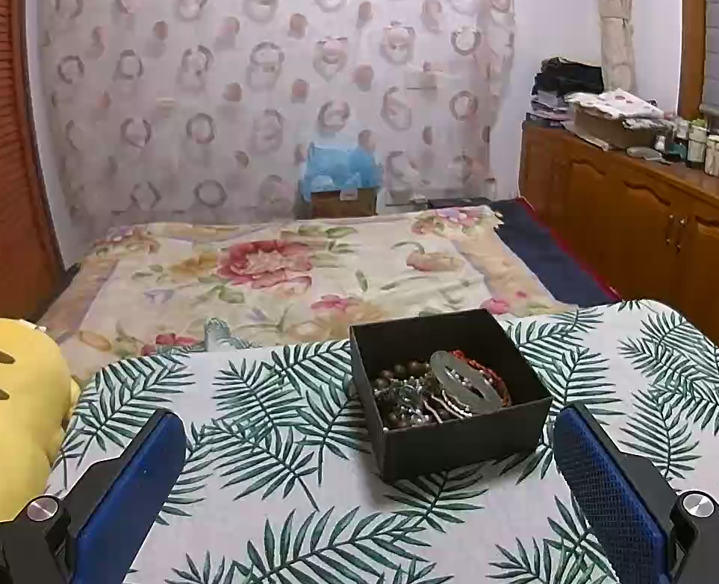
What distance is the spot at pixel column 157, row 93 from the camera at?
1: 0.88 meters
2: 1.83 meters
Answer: 2
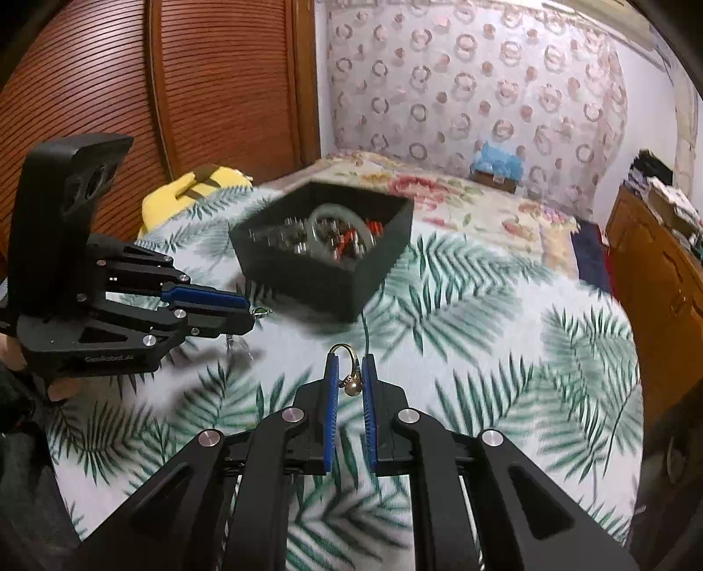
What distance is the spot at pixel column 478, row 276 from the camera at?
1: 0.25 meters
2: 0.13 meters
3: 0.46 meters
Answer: 1
